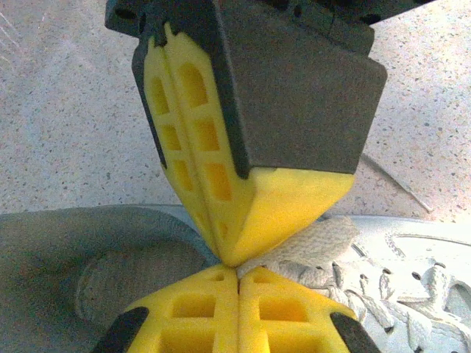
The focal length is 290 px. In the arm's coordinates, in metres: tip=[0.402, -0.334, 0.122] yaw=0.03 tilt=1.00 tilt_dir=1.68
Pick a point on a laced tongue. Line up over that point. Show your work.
Laced tongue: pixel (397, 291)
Spot straight below the gripper: (239, 281)
Error right in the picture: about 0.059 m
Error up in the picture: about 0.000 m
Picture right, in the arm's axes = (cos(yaw), sin(yaw)) = (cos(0.03), sin(0.03)) = (1.000, 0.030)
Picture up, in the arm's axes = (-sin(yaw), cos(yaw)) = (-0.030, 1.000)
Move = error right * picture right + error up * picture up = 0.059 * (1.000, 0.030) + 0.000 * (-0.030, 1.000) = (0.059, 0.002) m
Target = tip + move = (0.402, -0.334) + (0.059, 0.002) = (0.461, -0.332) m
Length of the move = sqrt(0.059^2 + 0.002^2) = 0.059 m
Lined up before moving (within 0.02 m)? 0.059 >= 0.02, so no
